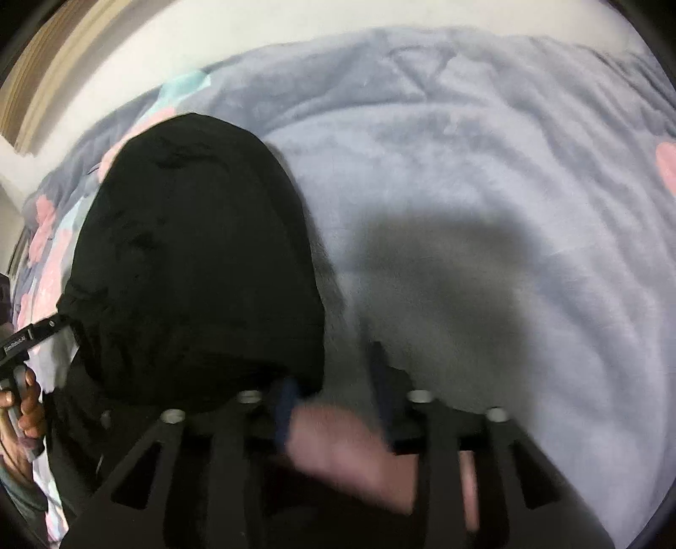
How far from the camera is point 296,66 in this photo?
0.596ft

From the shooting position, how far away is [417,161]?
0.154 meters

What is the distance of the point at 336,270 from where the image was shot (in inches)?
5.79

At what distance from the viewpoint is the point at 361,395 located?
0.408 feet

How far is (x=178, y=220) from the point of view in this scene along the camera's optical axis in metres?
0.113

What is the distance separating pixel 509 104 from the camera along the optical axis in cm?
13.8

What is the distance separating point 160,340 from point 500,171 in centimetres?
21.0

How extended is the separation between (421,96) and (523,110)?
8.8cm

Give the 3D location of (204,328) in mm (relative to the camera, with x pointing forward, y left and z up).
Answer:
(100, 56, -21)

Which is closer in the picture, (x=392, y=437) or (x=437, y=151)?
(x=392, y=437)

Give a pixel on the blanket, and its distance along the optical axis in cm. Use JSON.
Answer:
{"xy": [486, 211], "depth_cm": 13.1}

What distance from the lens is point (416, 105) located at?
161mm

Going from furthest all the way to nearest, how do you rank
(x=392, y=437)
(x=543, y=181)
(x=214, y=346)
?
(x=543, y=181), (x=214, y=346), (x=392, y=437)

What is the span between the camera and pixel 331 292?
14.4 centimetres

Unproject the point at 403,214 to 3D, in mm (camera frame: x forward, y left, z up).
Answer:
(146, -39, 38)

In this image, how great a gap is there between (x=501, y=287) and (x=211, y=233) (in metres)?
0.149

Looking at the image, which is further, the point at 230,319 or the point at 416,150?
the point at 416,150

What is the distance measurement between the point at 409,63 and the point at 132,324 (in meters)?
0.257
